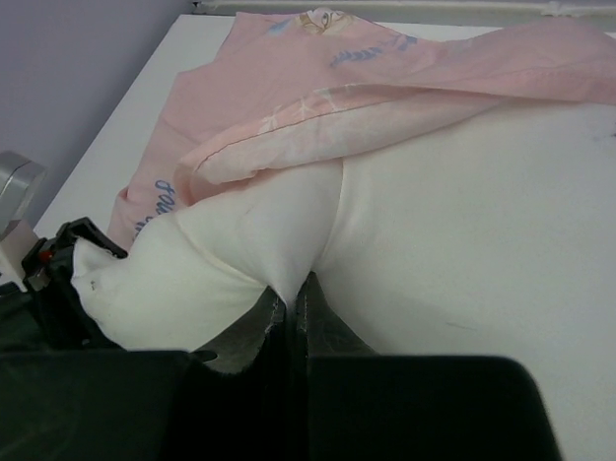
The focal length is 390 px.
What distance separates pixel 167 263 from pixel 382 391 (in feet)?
0.463

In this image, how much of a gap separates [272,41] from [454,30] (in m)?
0.237

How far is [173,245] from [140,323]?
0.037m

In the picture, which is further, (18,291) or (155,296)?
(18,291)

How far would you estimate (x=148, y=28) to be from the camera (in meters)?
0.688

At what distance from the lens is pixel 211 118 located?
1.656 ft

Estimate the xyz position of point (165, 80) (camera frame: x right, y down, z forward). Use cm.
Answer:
(-23.3, -24.5, 63.3)

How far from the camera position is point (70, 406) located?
0.032m

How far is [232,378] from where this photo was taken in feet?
0.142

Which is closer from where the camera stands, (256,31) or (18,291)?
(18,291)

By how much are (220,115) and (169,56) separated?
252 mm

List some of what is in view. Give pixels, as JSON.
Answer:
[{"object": "pink hem", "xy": [318, 125]}]

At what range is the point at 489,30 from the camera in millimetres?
400

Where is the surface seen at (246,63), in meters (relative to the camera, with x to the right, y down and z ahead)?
(-0.083, -0.227, 0.528)

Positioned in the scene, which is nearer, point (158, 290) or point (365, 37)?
point (158, 290)

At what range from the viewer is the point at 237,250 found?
0.144 metres

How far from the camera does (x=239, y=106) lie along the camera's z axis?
1.609 ft

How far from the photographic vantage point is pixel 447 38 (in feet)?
1.374
